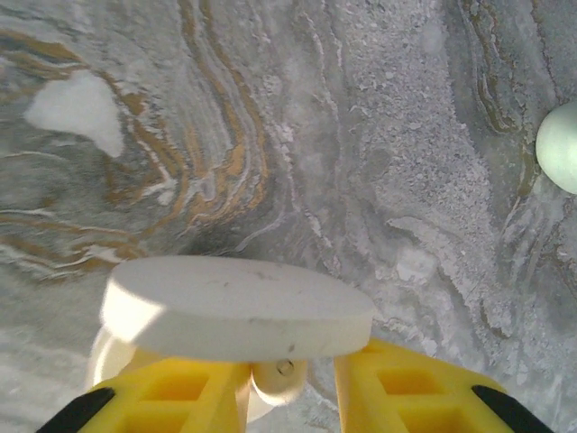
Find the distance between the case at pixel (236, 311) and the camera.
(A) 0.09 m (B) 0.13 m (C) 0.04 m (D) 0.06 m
D
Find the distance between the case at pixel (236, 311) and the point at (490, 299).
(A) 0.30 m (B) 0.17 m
B
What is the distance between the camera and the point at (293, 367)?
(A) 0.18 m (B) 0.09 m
B
